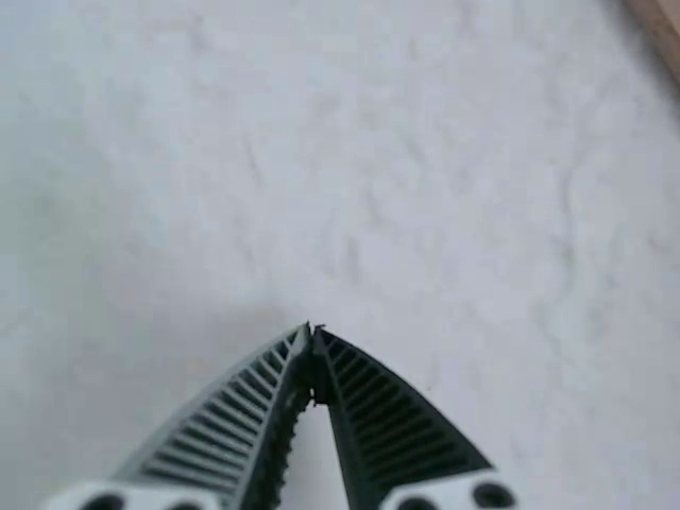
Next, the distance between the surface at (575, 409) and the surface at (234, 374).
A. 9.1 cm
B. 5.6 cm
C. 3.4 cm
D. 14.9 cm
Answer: A
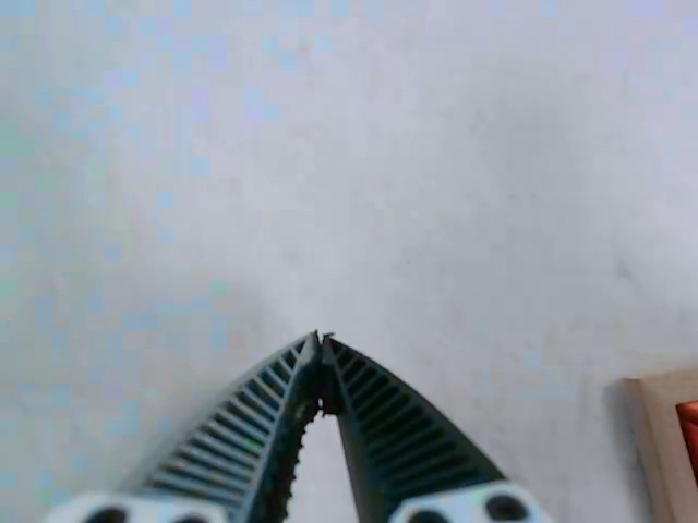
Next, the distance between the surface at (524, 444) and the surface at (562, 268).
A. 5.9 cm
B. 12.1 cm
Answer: A
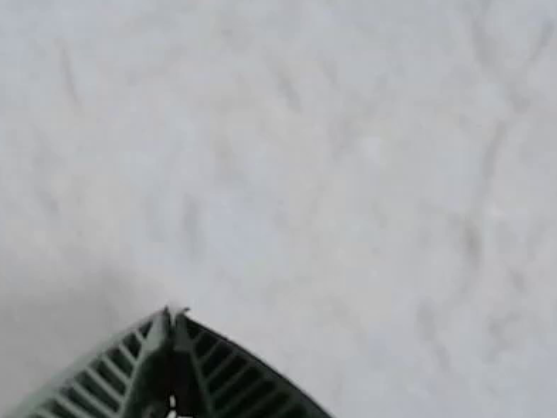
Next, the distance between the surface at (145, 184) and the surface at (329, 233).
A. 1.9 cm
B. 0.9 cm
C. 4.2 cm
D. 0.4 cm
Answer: C
